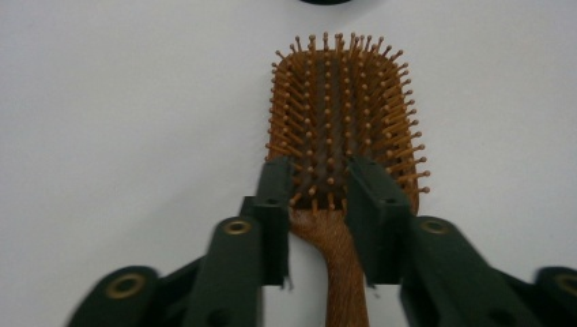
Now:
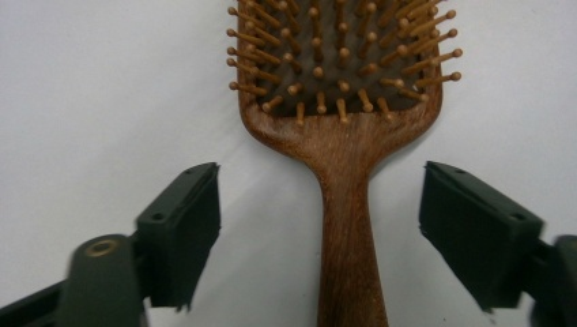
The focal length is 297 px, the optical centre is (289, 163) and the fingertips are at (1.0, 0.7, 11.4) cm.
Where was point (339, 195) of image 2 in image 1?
[341, 272]
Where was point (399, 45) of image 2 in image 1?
[387, 150]
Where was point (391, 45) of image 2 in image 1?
[380, 150]
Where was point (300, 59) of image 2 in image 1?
[316, 168]
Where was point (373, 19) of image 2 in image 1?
[368, 133]
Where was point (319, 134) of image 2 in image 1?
[327, 223]
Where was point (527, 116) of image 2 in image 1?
[485, 219]
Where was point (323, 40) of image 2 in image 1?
[333, 156]
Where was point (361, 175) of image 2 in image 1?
[357, 258]
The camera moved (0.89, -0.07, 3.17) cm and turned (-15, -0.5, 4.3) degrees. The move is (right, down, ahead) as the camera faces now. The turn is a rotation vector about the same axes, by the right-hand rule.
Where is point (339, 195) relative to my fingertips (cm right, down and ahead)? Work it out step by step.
Match in image 1: (341, 272)
Lens distortion: small, but the point shifts too little to triangulate reliably
Depth ≈ 9.9 cm
Right of the camera = (x − centre x) × depth / focal length = (339 − 289) × 9.9 / 297 = 1.7 cm
Down from the camera = (y − centre y) × depth / focal length = (195 − 163) × 9.9 / 297 = 1.1 cm
From the fingertips = (right, down, depth) − fingertips = (1.7, 1.1, 9.9) − (1.0, 0.7, 11.4) = (0.7, 0.4, -1.5) cm
Would the fingertips close on that exact spot? yes
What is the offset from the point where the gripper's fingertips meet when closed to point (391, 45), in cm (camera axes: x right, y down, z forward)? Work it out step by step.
Match in image 1: (380, 150)
Lens distortion: small, but the point shifts too little to triangulate reliably
Depth ≈ 10.2 cm
Right of the camera = (x − centre x) × depth / focal length = (391 − 289) × 10.2 / 297 = 3.5 cm
Down from the camera = (y − centre y) × depth / focal length = (45 − 163) × 10.2 / 297 = -4.1 cm
From the fingertips = (right, down, depth) − fingertips = (3.5, -4.1, 10.2) − (1.0, 0.7, 11.4) = (2.5, -4.8, -1.2) cm
Would the fingertips close on that exact spot? no
